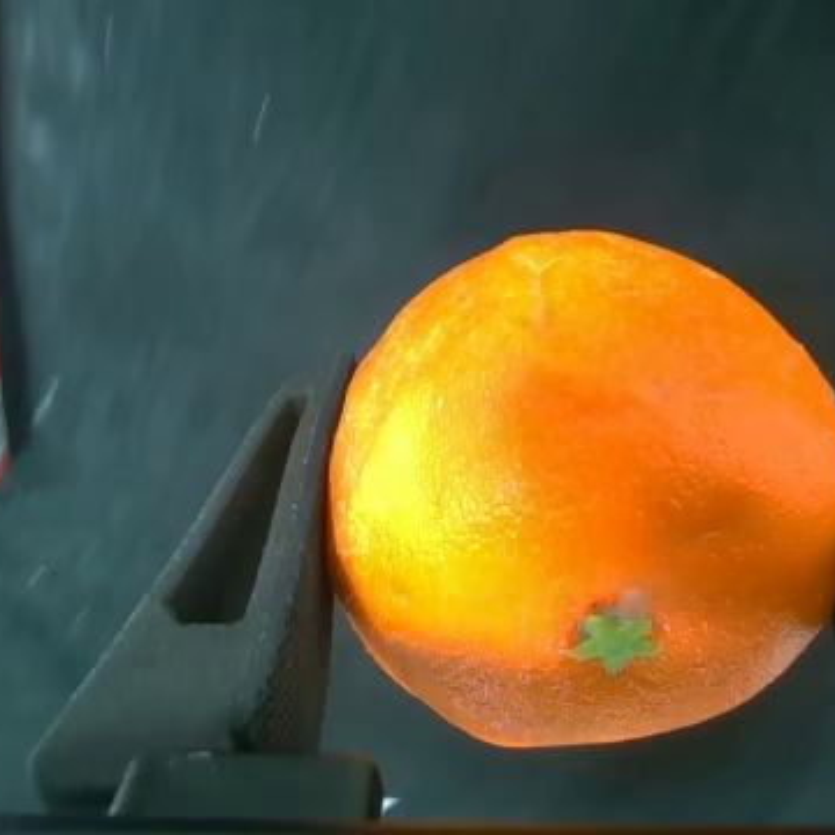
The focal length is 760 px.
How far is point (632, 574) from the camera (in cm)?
8.4
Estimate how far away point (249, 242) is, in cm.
15.9
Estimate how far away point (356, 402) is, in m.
0.10
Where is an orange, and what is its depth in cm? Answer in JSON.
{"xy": [597, 497], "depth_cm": 8.2}
